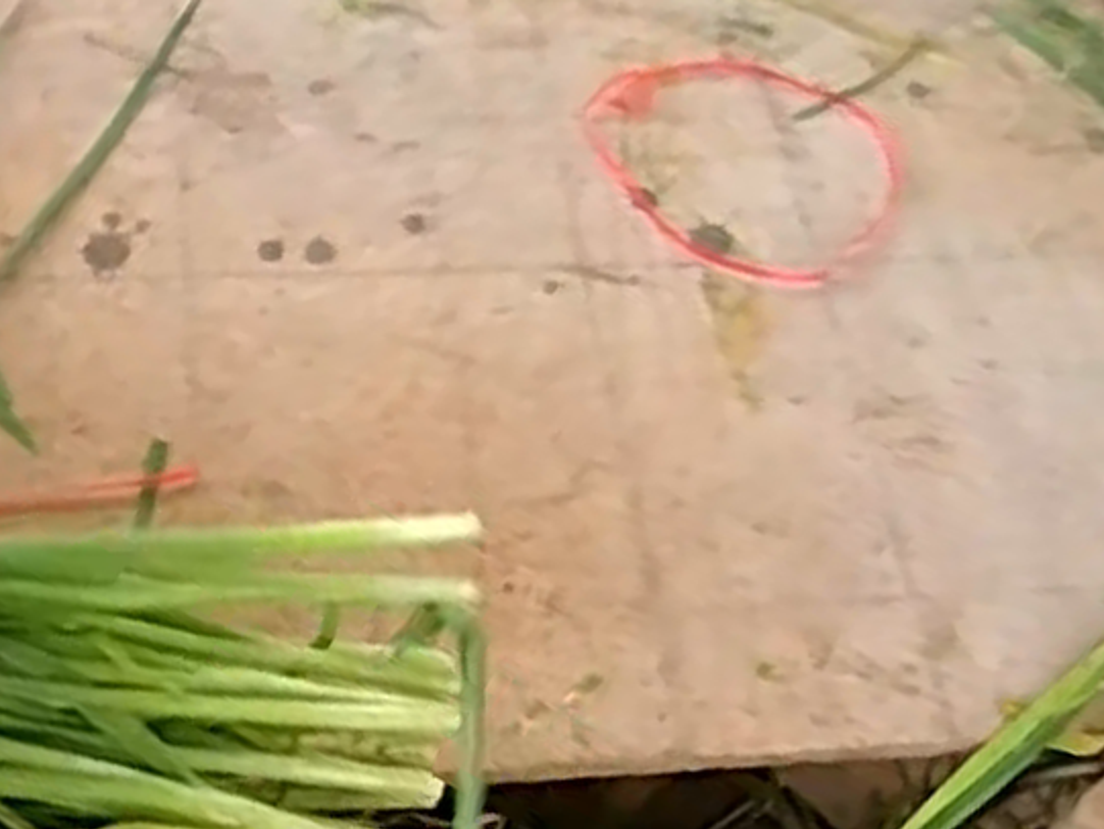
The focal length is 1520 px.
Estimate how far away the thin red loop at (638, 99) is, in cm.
63.5
